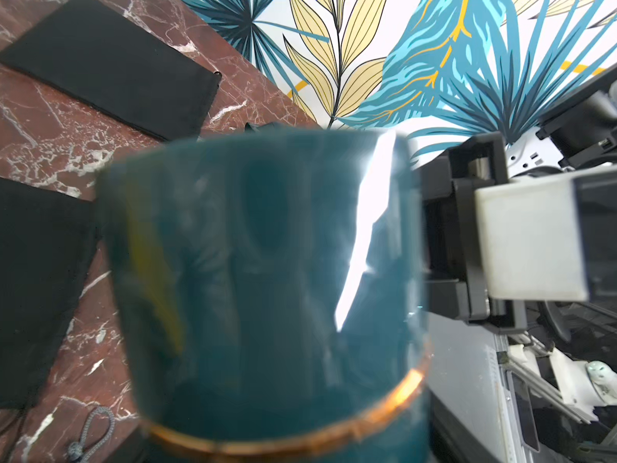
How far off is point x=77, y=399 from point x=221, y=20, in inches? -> 30.1 in
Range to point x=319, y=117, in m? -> 0.753 m
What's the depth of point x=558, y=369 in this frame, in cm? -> 82.4 cm
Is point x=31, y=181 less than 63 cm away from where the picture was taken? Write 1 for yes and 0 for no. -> 1
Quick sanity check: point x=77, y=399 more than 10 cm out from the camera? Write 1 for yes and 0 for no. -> 1
